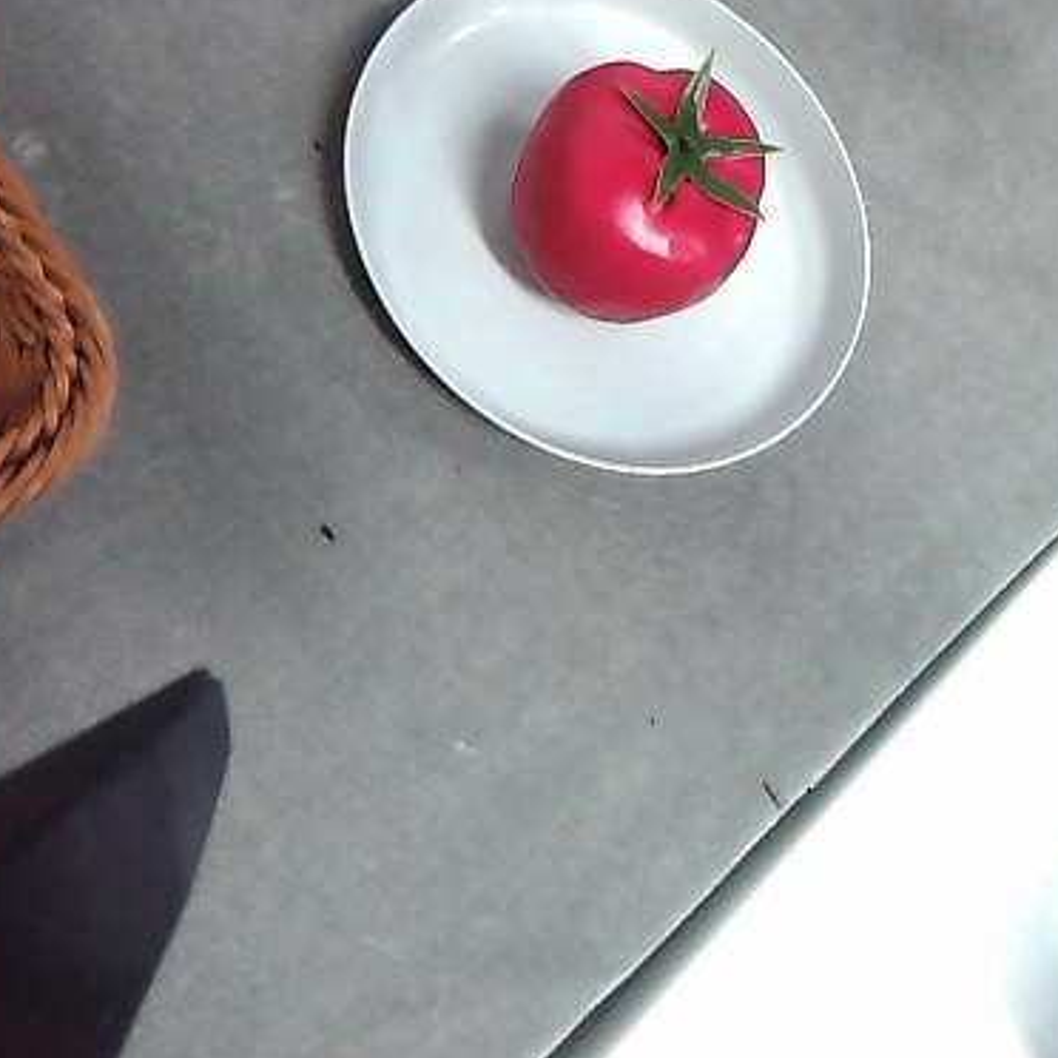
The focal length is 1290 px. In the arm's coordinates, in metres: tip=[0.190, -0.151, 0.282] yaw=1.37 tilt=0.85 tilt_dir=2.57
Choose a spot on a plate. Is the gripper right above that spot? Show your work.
Plate: at (465, 302)
Spot straight below the gripper: (338, 876)
Gap right in the image ≈ 0.017 m
Gap up in the image ≈ 0.170 m
Image right, in the arm's axes = (cos(yaw), sin(yaw)) = (cos(1.37), sin(1.37)) = (0.199, 0.980)
Image up, in the arm's axes = (-sin(yaw), cos(yaw)) = (-0.980, 0.199)
Move = gap right × image right + gap up × image up = 0.017 × (0.199, 0.980) + 0.170 × (-0.980, 0.199) = (-0.163, 0.050) m
New position = tip + move = (0.190, -0.151) + (-0.163, 0.050) = (0.027, -0.101) m
Length of the move = √((-0.163)² + 0.050²) = 0.170 m
Lined up (within 0.02 m)? 0.170 ≥ 0.02, so no
